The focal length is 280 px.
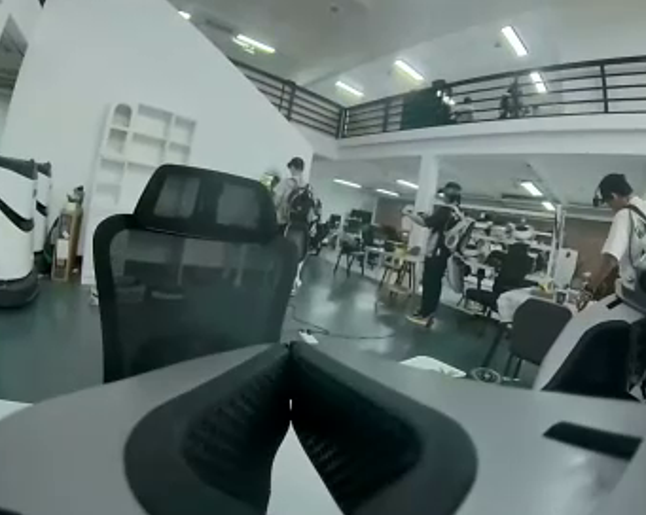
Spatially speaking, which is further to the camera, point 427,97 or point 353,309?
point 427,97

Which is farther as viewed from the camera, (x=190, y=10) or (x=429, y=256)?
(x=190, y=10)

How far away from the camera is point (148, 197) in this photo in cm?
60.1

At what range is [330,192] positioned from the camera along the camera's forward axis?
22.451 ft

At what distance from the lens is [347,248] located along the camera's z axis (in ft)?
22.466

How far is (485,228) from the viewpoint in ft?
15.256

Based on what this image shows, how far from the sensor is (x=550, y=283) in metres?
3.788

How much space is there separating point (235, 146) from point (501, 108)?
4507mm

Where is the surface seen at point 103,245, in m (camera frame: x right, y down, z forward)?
(-0.528, -0.010, 0.582)

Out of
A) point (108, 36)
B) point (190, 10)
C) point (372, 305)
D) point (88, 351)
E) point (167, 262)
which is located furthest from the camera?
point (190, 10)

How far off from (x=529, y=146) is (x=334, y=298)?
390.5cm

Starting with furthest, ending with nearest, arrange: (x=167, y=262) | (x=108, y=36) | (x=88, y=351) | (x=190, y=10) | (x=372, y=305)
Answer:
(x=190, y=10) → (x=372, y=305) → (x=108, y=36) → (x=88, y=351) → (x=167, y=262)

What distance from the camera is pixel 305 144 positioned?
4643 millimetres

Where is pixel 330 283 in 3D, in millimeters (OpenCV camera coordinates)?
(143, 477, 5394)

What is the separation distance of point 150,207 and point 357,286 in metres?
5.050

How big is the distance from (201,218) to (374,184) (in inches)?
266.52

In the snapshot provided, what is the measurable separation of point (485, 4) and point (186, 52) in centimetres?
629.6

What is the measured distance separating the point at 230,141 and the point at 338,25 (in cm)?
538.4

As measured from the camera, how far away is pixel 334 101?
6984 millimetres

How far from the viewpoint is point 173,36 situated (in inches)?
106.93

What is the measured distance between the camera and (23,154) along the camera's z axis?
2.081 meters

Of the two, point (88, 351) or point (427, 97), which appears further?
point (427, 97)

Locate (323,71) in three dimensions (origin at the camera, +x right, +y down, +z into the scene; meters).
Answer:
(0.105, -5.148, 6.913)
